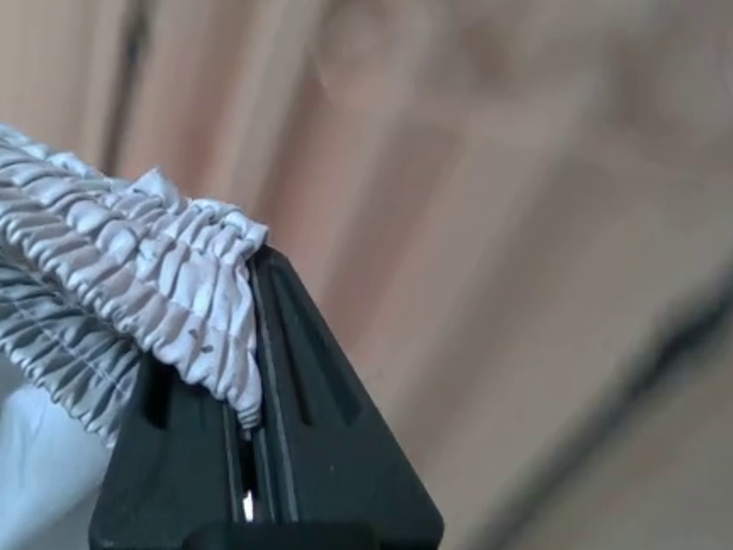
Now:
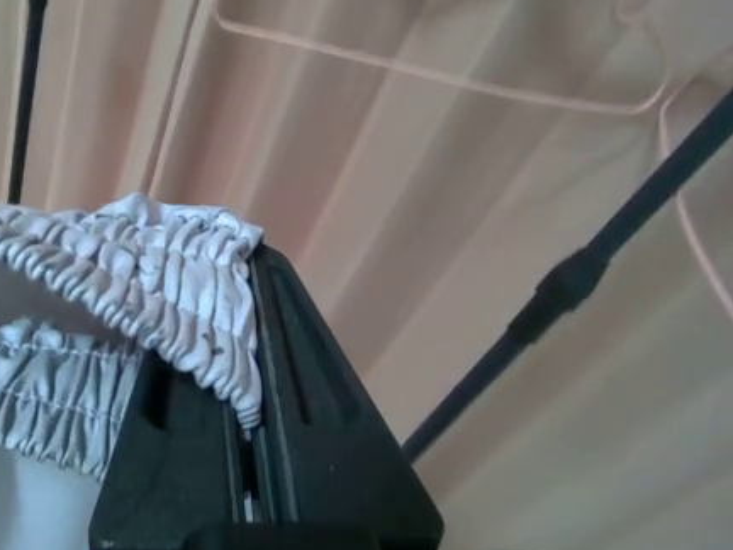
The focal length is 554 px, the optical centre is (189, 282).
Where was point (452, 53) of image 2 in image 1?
[531, 119]
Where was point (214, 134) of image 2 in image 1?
[286, 198]
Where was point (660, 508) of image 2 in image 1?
out of view
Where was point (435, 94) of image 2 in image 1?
[514, 158]
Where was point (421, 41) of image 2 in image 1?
[500, 108]
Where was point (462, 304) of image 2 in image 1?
[548, 369]
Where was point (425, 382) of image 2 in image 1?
[508, 453]
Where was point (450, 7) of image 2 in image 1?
[529, 76]
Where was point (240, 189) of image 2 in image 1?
[311, 251]
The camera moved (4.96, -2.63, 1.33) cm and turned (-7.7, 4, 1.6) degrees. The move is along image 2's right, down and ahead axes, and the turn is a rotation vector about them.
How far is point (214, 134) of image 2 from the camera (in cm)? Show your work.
Same point in image 1: (286, 198)
Lens distortion: small
Corrected for the turn = (286, 198) rotated by (7.7, -4, -1.6) degrees = (245, 119)
Disparity in x = 245 - 214 = 31 px
Pixels from centre = 245 - 189 = 56 px
Depth = (focal length · move right - pixels from centre · move ahead) / disparity = (554 · 4.96 - 56 · 1.33) / 31 = (2747.84 - 74.48) / 31 = 2673.36 / 31 = 86.2 cm
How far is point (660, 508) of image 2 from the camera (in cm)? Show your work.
Same point in image 1: out of view, so can't triangulate
Depth by eye ≈ 66.2 cm
